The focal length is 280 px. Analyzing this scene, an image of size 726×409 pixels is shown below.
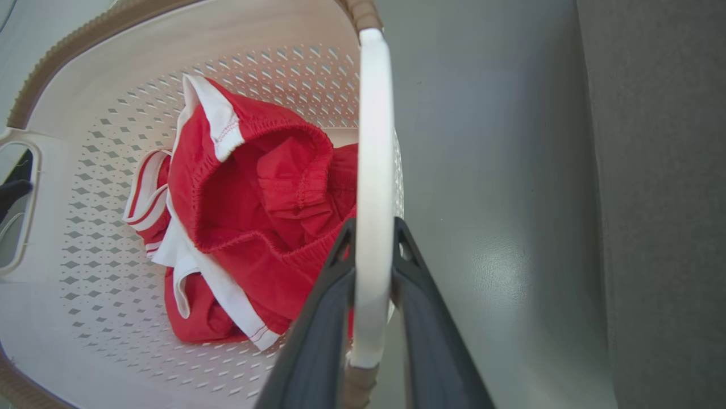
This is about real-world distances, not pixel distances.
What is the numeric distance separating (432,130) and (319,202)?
13.0 cm

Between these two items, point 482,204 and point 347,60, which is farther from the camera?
point 482,204

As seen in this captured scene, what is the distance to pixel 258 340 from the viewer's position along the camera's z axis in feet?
0.672

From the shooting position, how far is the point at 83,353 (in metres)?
0.174

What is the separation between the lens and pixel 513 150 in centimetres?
23.2

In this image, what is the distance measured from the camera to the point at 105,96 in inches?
7.87

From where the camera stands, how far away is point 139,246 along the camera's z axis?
0.267 m

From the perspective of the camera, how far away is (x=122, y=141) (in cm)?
23.9

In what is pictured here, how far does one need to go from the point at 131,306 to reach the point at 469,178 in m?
0.321

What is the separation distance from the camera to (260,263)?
200mm

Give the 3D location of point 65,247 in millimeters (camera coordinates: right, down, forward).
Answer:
(-244, 35, 217)

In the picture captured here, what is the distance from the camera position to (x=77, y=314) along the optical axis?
21.2 cm

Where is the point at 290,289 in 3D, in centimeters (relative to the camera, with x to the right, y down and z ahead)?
(-5.1, 6.1, 19.9)

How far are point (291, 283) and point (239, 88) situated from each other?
5.77 inches

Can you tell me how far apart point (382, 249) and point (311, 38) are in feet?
0.443

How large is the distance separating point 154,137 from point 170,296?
0.475 ft

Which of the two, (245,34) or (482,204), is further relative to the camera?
(482,204)

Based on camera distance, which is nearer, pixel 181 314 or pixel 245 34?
pixel 245 34

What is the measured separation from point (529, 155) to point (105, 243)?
0.380 meters

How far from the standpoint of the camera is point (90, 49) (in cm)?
16.8

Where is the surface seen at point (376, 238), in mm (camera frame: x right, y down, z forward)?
(4, 9, 75)
